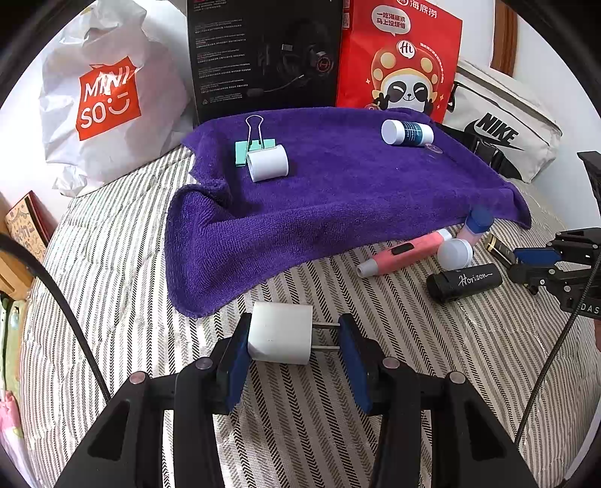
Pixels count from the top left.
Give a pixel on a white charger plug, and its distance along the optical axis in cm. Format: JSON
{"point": [280, 334], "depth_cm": 10}
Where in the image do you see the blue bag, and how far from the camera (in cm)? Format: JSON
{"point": null, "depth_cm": null}
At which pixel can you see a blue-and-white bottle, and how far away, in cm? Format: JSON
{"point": [408, 132], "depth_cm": 24}
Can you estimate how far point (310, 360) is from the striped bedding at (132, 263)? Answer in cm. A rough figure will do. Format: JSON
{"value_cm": 15}
